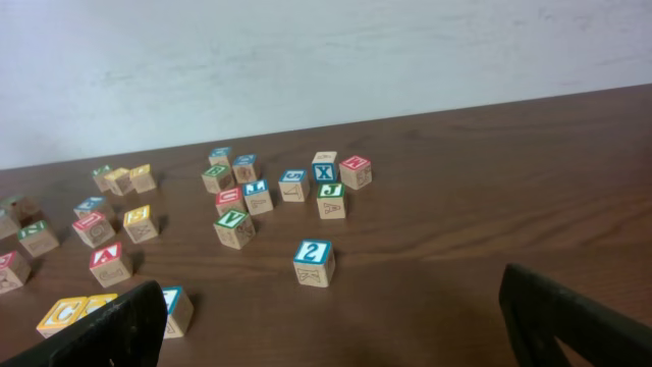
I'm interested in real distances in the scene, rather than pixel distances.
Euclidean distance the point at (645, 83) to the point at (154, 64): 33 inches
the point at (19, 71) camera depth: 23 inches
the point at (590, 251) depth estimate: 11 inches
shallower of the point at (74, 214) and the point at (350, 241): the point at (350, 241)
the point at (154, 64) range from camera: 22 inches
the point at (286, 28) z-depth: 21 inches
